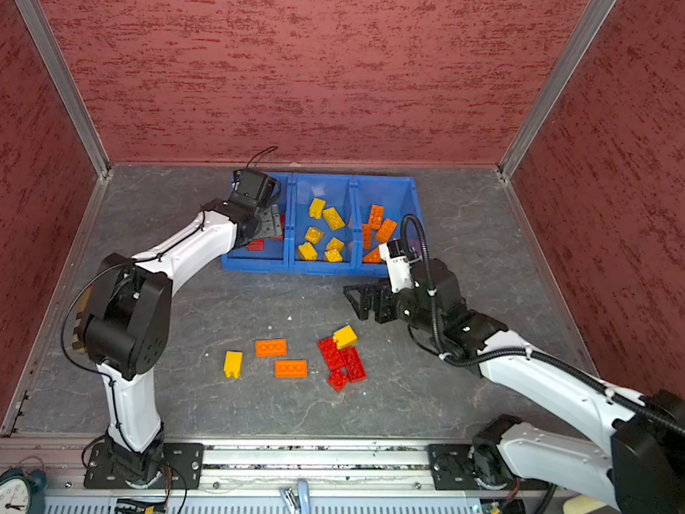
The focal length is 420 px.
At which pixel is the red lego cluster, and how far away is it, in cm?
(344, 365), 86.3 cm
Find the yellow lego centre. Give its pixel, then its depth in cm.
(345, 337), 89.1 cm
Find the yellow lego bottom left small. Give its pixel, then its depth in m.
(233, 362), 0.859 m
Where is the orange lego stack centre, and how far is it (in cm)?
(282, 369), 86.8 cm
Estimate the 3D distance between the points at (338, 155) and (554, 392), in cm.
84.8
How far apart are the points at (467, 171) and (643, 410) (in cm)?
85.4
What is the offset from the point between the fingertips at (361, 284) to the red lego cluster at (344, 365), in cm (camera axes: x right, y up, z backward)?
-3.4, -16.5, -0.9
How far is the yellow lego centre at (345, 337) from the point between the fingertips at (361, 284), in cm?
12.6
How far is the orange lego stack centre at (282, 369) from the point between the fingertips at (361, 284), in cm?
23.7
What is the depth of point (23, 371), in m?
0.921
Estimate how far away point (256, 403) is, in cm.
83.6
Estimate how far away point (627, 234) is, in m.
0.838
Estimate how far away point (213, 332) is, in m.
0.926
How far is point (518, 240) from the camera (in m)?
1.084
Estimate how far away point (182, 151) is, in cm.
124.2
